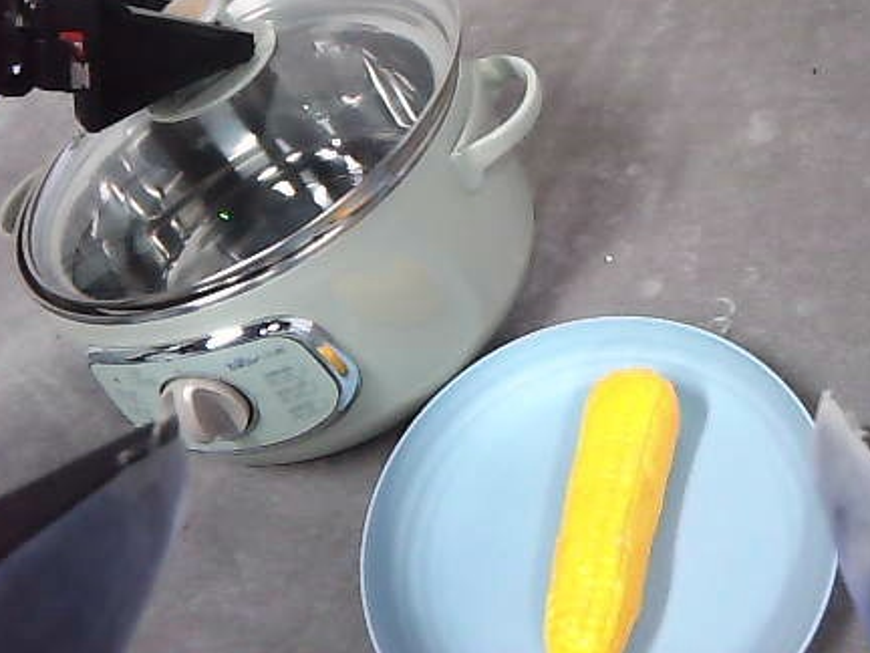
Q: In a horizontally flipped copy of this image, which side of the corn would the lid be on, right or left?
A: right
Q: Which direction should the lid be nudged, right or left, to bring it sideways toward the corn in the picture?
A: right
